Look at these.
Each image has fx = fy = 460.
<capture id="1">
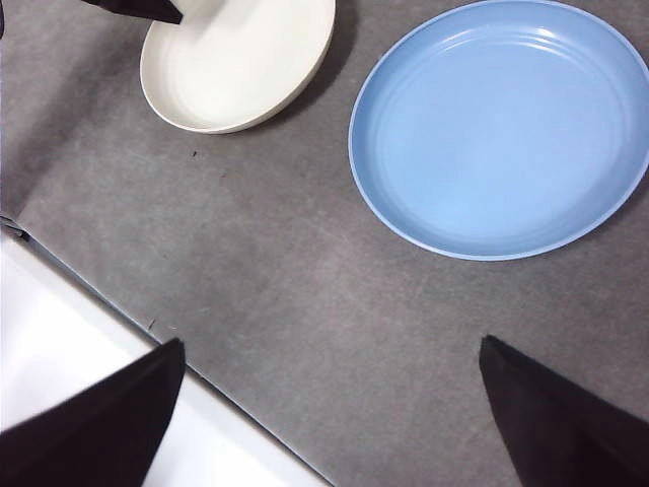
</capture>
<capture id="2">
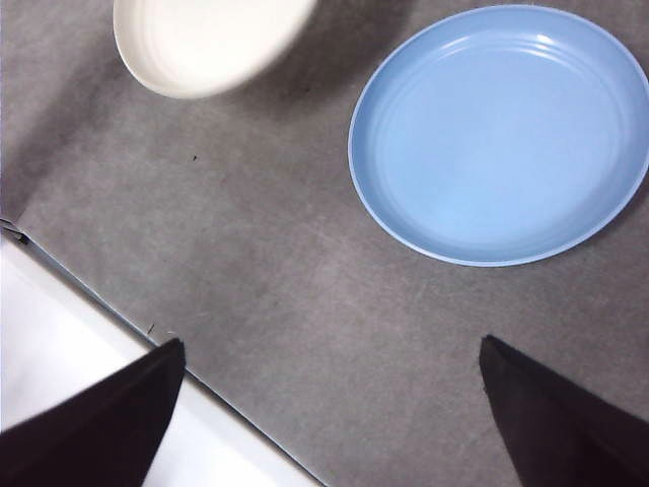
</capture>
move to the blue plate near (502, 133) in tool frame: right 125 millimetres / up 24 millimetres / forward 240 millimetres
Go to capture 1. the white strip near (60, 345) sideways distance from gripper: left 242 millimetres
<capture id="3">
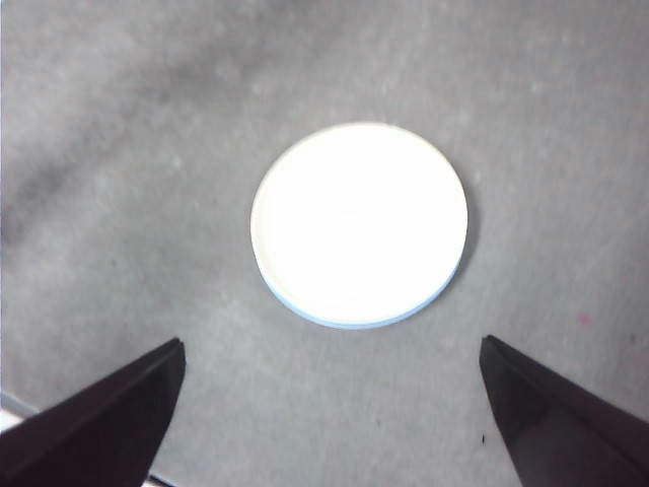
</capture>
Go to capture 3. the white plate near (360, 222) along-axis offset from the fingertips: 334 millimetres
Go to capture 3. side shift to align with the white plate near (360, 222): right 28 millimetres
